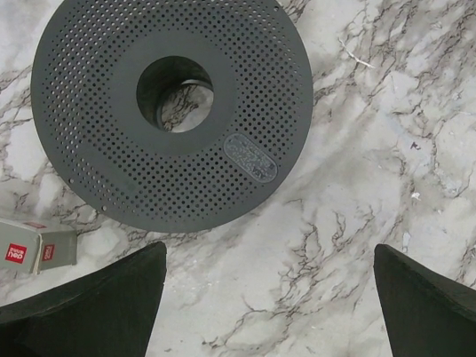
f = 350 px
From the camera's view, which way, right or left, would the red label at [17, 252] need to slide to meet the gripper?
Right
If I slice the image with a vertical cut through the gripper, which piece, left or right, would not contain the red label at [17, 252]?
Right
